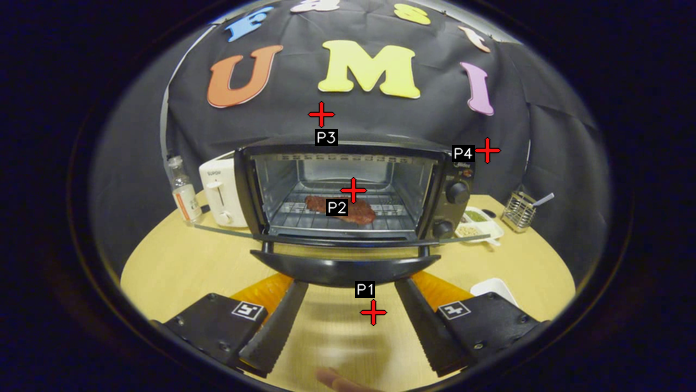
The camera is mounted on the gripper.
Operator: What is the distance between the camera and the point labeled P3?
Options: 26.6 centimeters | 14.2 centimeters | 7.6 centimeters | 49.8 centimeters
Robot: 49.8 centimeters
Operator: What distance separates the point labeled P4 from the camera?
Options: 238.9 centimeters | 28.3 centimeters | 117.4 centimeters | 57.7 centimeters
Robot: 57.7 centimeters
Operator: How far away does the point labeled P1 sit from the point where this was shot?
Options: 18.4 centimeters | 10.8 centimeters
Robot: 18.4 centimeters
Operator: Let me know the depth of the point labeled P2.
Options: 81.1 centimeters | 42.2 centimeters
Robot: 42.2 centimeters
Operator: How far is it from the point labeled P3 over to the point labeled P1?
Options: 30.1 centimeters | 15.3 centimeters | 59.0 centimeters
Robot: 59.0 centimeters
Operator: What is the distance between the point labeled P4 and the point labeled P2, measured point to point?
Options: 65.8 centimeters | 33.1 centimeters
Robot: 65.8 centimeters
